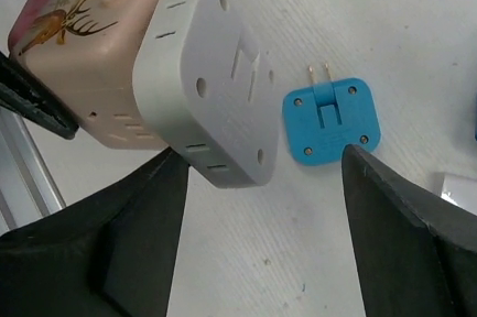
**Tap the blue plug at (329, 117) on its right side, camera view. Does the blue plug end up farther or closer, relative to the white adapter?**
Closer.

**Someone sharing the camera's viewpoint is told to glance toward the blue plug. With 12 o'clock straight ahead, should they glance nearer 9 o'clock or 3 o'clock?**
3 o'clock.

**Relative to the blue plug, does the white adapter belong to the foreground or the background of the shot?**
The foreground.

